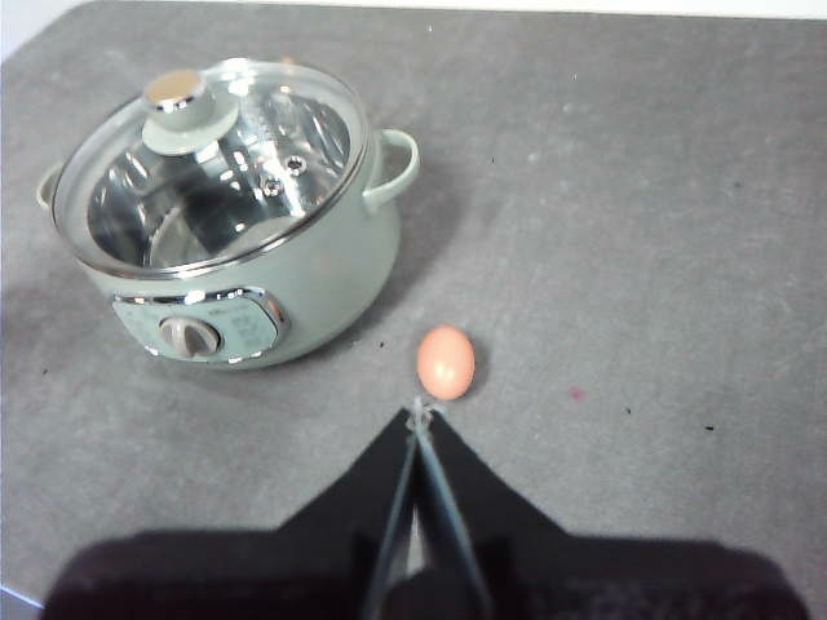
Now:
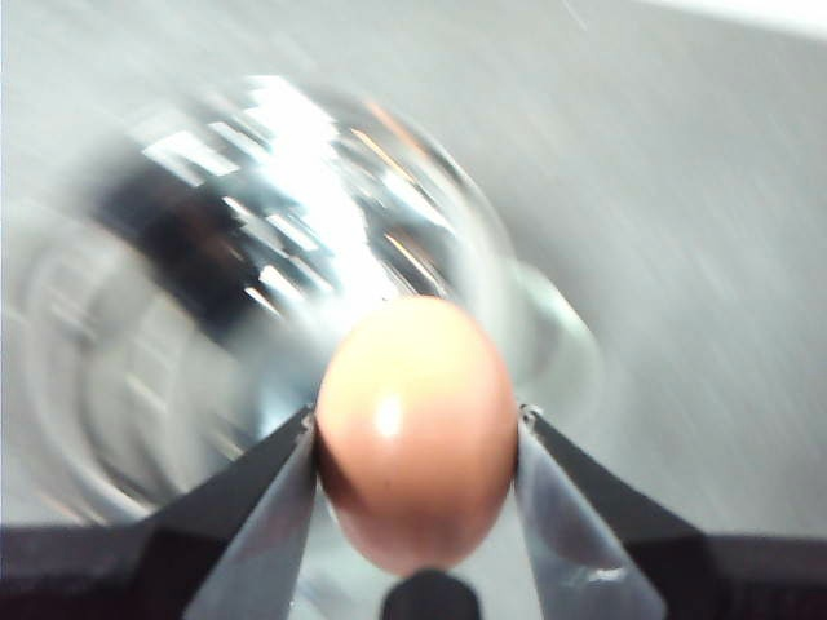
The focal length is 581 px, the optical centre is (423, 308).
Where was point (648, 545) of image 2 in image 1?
on the gripper
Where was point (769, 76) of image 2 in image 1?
[552, 40]
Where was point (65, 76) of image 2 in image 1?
[44, 120]
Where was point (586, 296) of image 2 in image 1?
[443, 184]
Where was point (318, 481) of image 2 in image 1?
on the gripper
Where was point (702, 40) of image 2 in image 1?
[507, 27]
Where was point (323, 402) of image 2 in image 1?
moved
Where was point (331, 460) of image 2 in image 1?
moved
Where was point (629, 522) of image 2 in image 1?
on the gripper
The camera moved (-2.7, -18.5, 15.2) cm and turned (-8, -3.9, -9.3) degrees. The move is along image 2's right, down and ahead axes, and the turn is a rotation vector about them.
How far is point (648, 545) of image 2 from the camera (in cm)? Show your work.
In image 1: it moves with the camera, so can't triangulate
Depth ~ 7.6 cm
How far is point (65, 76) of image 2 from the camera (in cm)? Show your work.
In image 1: (44, 120)
Lens distortion: small
Without the rotation = (44, 120) rotated by (8, 3.9, 9.3) degrees = (118, -23)
Disparity in y = -23 - 76 = -99 px
Pixels from centre = -23 - 308 = -331 px
Depth = (focal length * move down - pixels from centre * move ahead) / disparity = (581 * (-18.5) - (-331) * 15.2) / (-99) = (-10748.5 - (-5031.2)) / (-99) = -5717.3 / (-99) = 57.8 cm
